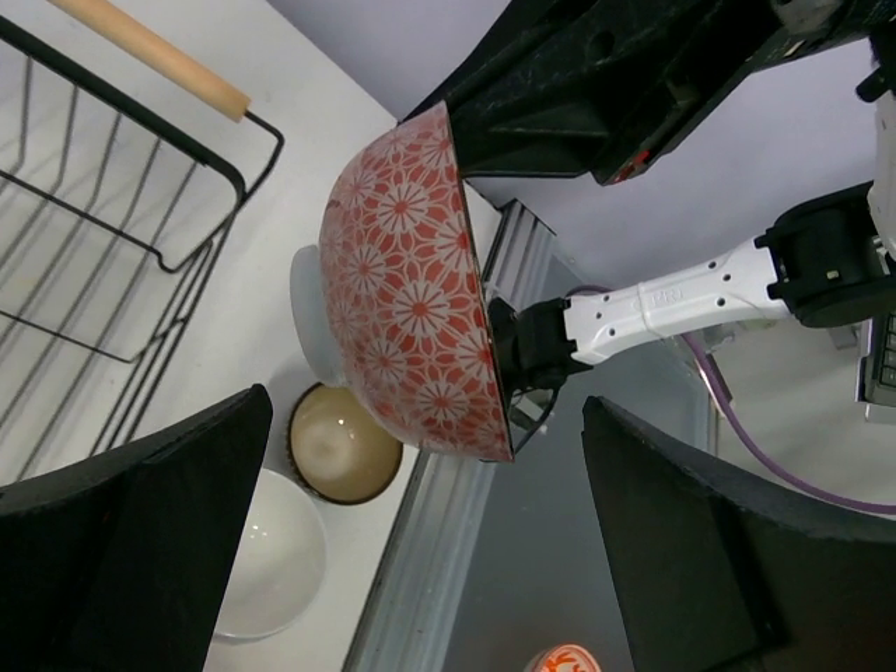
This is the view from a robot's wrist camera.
Should a centred tool travel away from or towards the left side of the frame to grab the wooden handle?
A) away from B) towards
B) towards

If this photo were rotated 90 degrees clockwise, would the wooden handle end up nearer the bottom or top?
A) bottom B) top
B) top

